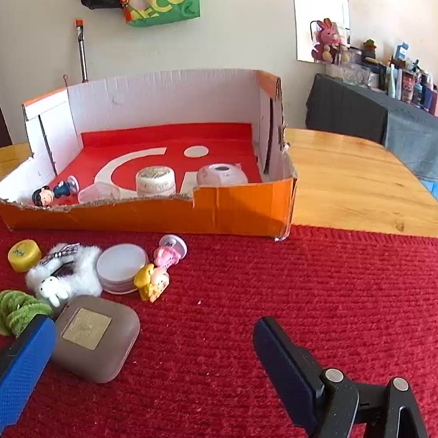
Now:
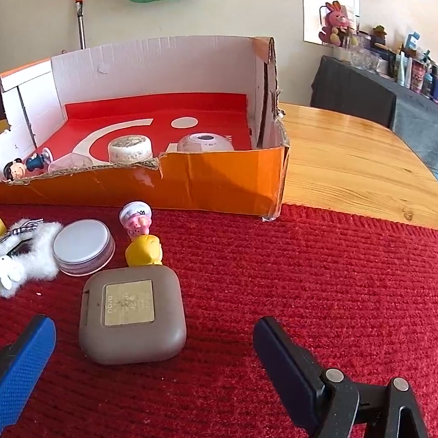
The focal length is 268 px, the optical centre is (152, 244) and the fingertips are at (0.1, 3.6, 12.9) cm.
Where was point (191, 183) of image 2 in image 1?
[216, 212]
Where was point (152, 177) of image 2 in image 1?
[185, 207]
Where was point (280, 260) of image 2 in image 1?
[292, 273]
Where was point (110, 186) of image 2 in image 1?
[146, 215]
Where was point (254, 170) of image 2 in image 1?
[269, 199]
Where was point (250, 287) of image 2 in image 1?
[269, 296]
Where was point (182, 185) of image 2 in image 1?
[209, 213]
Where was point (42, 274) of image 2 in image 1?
[88, 292]
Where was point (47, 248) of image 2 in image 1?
[90, 270]
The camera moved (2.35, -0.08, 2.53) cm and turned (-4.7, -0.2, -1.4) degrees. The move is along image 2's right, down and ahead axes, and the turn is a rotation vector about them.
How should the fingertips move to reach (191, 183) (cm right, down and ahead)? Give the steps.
Match in image 1: (216, 212)
Lens distortion: small
Corrected for the turn = (216, 212) rotated by (4.7, 0.2, 1.4) degrees = (219, 191)
Parallax in x = 219 − 191 = 28 px
Pixels from centre = 219 − 152 = 67 px
Depth = (focal length × move right − pixels from centre × move ahead) ÷ parallax = (268 × 2.35 − 67 × 2.53) ÷ 28 = (629.8 − 169.51) ÷ 28 = 460.29 ÷ 28 = 16.4 cm
Right of the camera = (x − centre x) × depth ÷ focal length = (191 − 152) × 16.4 ÷ 268 = 2.4 cm
Down from the camera = (y − centre y) × depth ÷ focal length = (183 − 244) × 16.4 ÷ 268 = -3.7 cm
From the fingertips = (right, down, depth) − fingertips = (2.4, -3.7, 16.4) − (0.1, 3.6, 12.9) = (2.3, -7.3, 3.5) cm
Between the fingers? no
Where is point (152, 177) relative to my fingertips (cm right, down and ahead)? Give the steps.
Match in image 1: (185, 207)
Lens distortion: small
Corrected for the turn = (185, 207) rotated by (4.7, 0.2, 1.4) degrees = (188, 185)
Parallax in x = 188 − 152 = 36 px
Pixels from centre = 188 − 152 = 36 px
Depth = (focal length × move right − pixels from centre × move ahead) ÷ parallax = (268 × 2.35 − 36 × 2.53) ÷ 36 = (629.8 − 91.08) ÷ 36 = 538.72 ÷ 36 = 15.0 cm
Right of the camera = (x − centre x) × depth ÷ focal length = (152 − 152) × 15.0 ÷ 268 = 0.0 cm
Down from the camera = (y − centre y) × depth ÷ focal length = (177 − 244) × 15.0 ÷ 268 = -3.8 cm
From the fingertips = (right, down, depth) − fingertips = (0.0, -3.8, 15.0) − (0.1, 3.6, 12.9) = (-0.1, -7.4, 2.1) cm
Between the fingers? no
